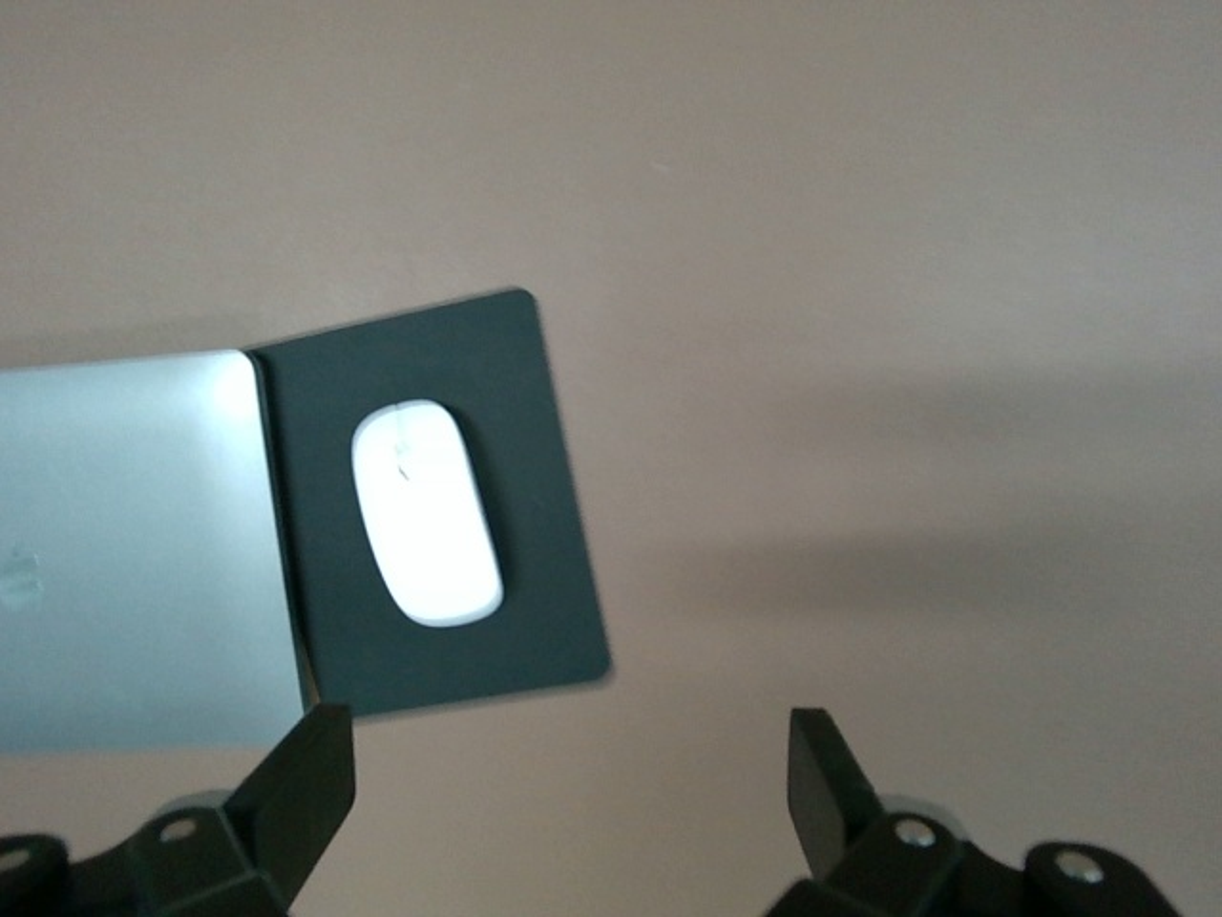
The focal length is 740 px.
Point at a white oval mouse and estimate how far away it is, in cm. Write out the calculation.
Location: (426, 514)
Edges: (392, 405), (455, 625)
Size in the image = √((455 − 392)² + (625 − 405)²) = 229 px
Real size ≈ 11.6 cm
Depth = focal length × real size / size in the image = 740 × 11.6 / 229 = 37.5 cm
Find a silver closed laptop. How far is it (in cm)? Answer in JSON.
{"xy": [115, 554], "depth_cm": 38.7}
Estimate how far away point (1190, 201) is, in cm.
33.8
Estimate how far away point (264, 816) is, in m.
0.115
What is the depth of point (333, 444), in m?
0.381
